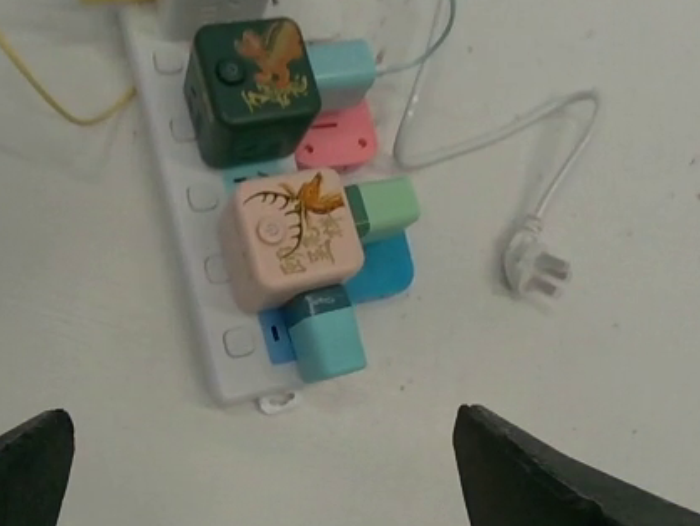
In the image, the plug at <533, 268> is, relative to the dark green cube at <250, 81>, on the right.
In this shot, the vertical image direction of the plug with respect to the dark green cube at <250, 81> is down.
